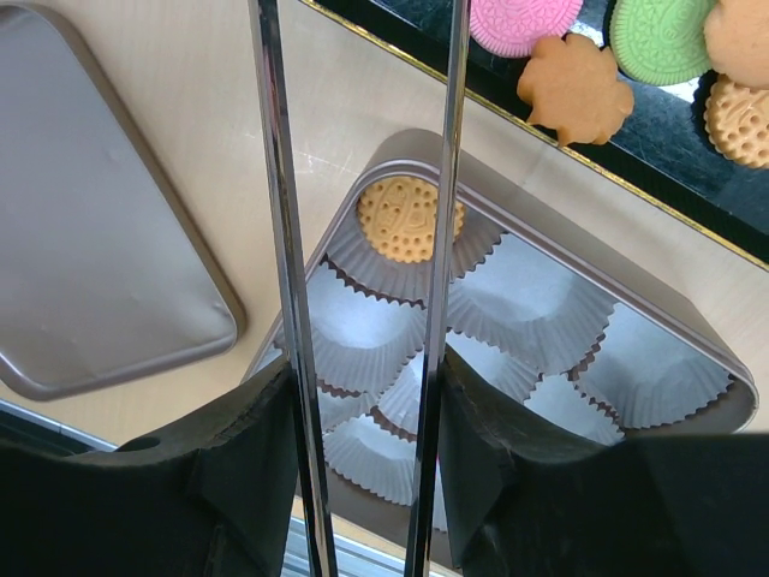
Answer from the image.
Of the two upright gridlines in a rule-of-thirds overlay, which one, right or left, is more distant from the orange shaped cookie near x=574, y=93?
Left.
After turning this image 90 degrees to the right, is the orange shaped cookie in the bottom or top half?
Bottom.
